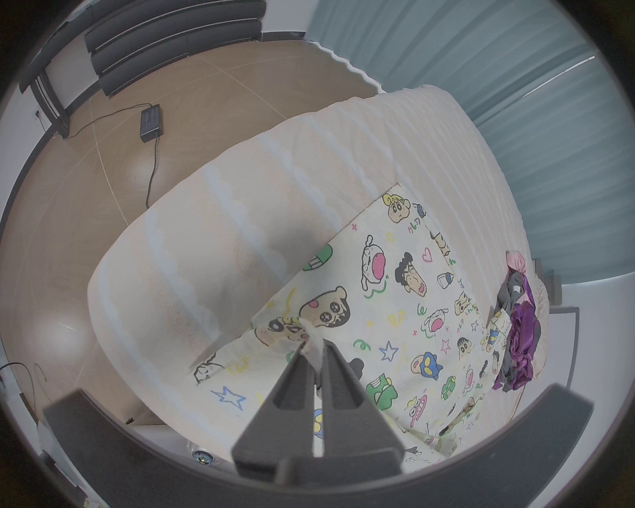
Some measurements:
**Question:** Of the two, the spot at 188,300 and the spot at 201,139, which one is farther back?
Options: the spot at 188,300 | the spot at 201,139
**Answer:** the spot at 201,139

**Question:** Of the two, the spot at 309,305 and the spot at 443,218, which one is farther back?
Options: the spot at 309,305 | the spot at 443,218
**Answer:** the spot at 443,218

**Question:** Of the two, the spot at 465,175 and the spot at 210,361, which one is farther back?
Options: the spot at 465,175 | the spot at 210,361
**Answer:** the spot at 465,175

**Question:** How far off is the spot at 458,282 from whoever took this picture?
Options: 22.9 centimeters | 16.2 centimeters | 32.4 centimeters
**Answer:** 22.9 centimeters

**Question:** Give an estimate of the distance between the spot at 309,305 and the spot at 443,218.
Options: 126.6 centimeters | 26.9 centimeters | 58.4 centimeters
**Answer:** 26.9 centimeters

